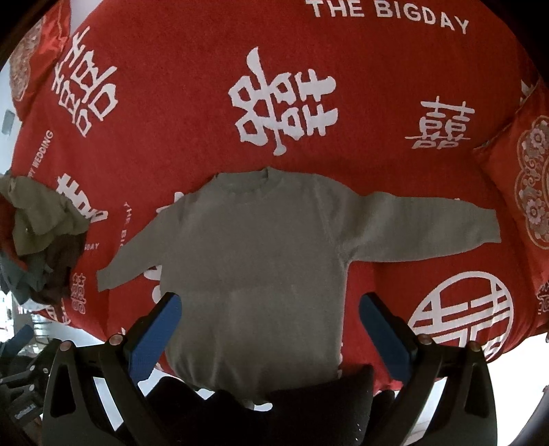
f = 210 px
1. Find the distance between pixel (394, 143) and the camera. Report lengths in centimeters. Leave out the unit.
35.2
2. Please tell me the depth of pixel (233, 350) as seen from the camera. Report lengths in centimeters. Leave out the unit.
36.9
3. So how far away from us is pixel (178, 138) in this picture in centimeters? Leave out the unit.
38.5
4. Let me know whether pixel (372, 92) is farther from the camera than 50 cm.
No
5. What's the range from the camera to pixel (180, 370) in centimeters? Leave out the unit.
40.5
